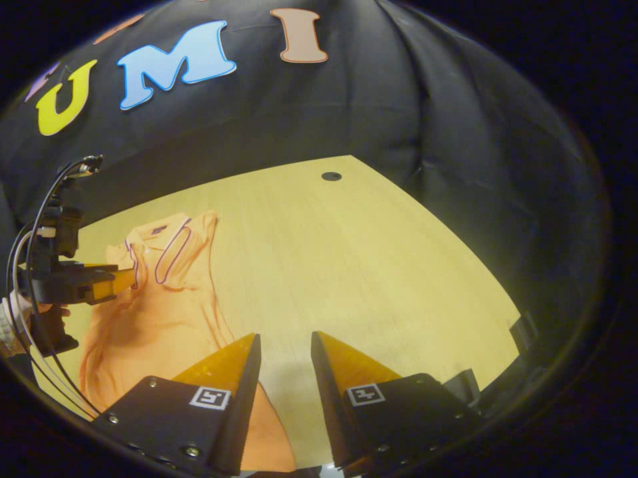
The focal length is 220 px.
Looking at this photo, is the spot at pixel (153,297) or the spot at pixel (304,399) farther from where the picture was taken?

The spot at pixel (153,297).

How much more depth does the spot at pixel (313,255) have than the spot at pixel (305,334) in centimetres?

About 10.2 cm.

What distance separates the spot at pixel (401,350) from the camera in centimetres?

About 20.8 cm.

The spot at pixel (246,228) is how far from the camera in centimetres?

About 39.8 cm.

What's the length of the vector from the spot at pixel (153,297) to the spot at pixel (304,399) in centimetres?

About 28.7 cm.

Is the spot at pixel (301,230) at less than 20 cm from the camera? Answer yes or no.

No.

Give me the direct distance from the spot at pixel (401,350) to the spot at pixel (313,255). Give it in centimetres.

About 20.6 cm.

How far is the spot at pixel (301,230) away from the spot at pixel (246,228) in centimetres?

About 11.1 cm.

